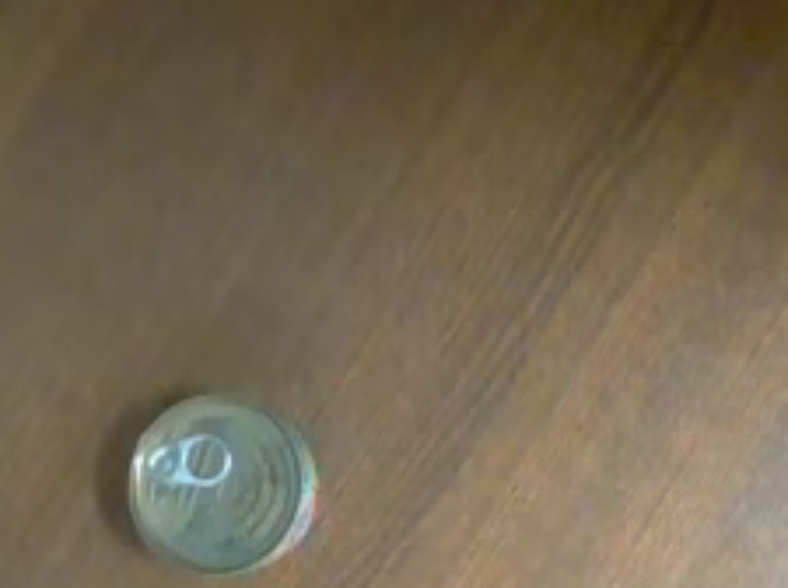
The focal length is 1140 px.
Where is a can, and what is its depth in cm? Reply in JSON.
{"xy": [225, 460], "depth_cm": 47.5}
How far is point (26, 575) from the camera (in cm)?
52.0
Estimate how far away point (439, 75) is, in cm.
52.0
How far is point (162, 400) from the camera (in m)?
0.52
